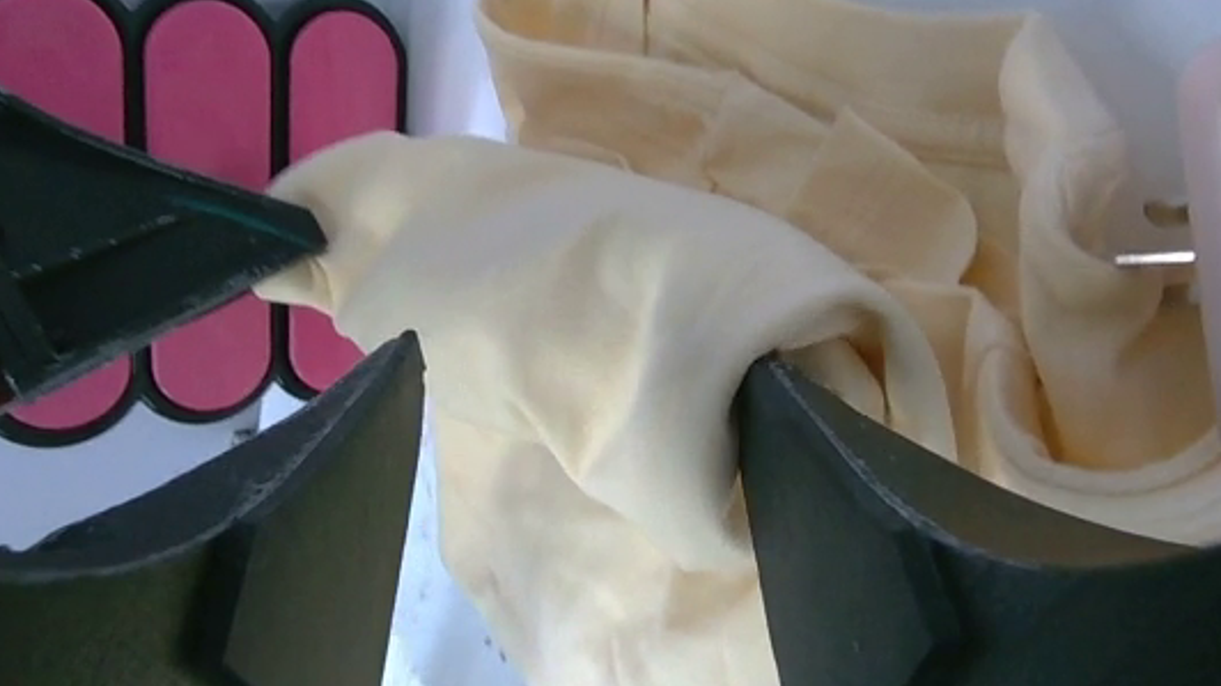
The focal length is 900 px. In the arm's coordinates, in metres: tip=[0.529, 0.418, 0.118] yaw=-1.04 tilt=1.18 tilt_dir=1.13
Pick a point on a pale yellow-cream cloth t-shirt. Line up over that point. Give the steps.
Pale yellow-cream cloth t-shirt: at (758, 164)
Spot straight below the gripper: (625, 353)
Gap right in the image ~ -0.043 m (measured in the arm's xy plane; from this camera angle, the point appears right of the landing spot)
Gap up in the image ~ 0.039 m
Image right, in the arm's axes = (cos(yaw), sin(yaw)) = (cos(-1.04), sin(-1.04)) = (0.506, -0.862)
Image up, in the arm's axes = (-sin(yaw), cos(yaw)) = (0.862, 0.506)
Move = gap right * image right + gap up * image up = -0.043 * (0.506, -0.862) + 0.039 * (0.862, 0.506) = (0.012, 0.057) m
Goal = tip + move = (0.529, 0.418) + (0.012, 0.057) = (0.541, 0.475) m
Distance to move = sqrt(0.012**2 + 0.057**2) = 0.058 m
Lined up to begin with (within 0.02 m)? 0.058 >= 0.02, so no
